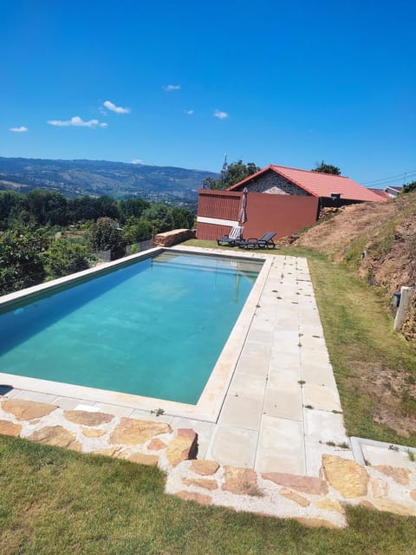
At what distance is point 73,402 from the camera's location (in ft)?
14.5

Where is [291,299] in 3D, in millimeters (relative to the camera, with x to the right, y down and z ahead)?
(2209, 584, 9352)

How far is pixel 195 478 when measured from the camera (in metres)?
3.07

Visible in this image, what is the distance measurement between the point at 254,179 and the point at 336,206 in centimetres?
571

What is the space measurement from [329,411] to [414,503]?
157 centimetres

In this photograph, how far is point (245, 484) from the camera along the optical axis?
302 centimetres

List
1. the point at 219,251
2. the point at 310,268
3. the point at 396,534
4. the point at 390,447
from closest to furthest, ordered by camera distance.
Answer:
the point at 396,534, the point at 390,447, the point at 310,268, the point at 219,251

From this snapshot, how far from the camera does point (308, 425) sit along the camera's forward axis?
425cm

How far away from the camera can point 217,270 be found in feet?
47.0

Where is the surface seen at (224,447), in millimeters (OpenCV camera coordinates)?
(181, 1814, 3791)

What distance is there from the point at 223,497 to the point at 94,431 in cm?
147

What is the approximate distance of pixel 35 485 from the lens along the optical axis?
2945 mm

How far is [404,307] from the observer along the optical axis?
24.0 ft

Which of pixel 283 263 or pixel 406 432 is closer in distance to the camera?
pixel 406 432

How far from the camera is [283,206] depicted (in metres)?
20.1

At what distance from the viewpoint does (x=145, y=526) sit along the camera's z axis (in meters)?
2.63

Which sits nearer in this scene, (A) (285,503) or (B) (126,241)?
(A) (285,503)

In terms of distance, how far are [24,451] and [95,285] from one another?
783cm

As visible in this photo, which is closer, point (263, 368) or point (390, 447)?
point (390, 447)

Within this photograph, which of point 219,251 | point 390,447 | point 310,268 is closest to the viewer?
point 390,447

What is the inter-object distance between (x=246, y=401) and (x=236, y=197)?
16.8 meters

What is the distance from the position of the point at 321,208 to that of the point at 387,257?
394 inches

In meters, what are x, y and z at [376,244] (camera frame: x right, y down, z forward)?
(5.99, -1.16, 12.59)
